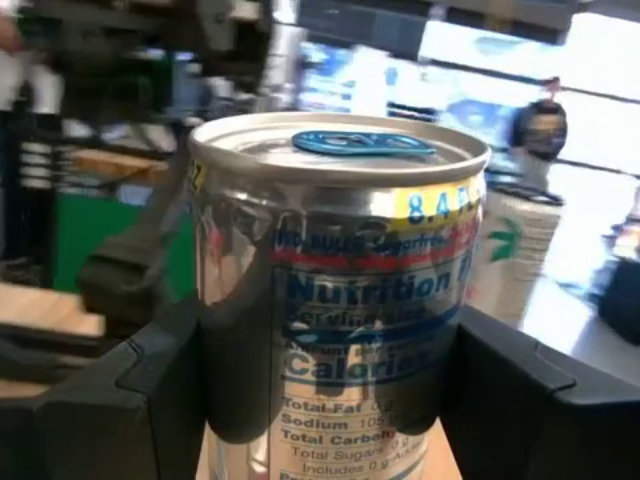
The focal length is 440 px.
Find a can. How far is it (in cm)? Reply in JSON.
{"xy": [338, 195], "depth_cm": 6.3}
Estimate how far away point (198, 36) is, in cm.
21.2
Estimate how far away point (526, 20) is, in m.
3.416
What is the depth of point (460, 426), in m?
0.083
